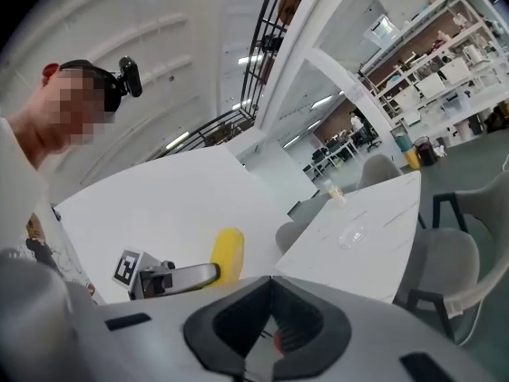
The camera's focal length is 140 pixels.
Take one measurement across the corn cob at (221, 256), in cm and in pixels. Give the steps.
Actual size ≈ 5.0 cm
Opposite edges: (210, 256), (243, 256)
Size in pixels = 243 − 210 = 33 px
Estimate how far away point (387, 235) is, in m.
0.393
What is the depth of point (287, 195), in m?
4.614
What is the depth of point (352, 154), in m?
4.702
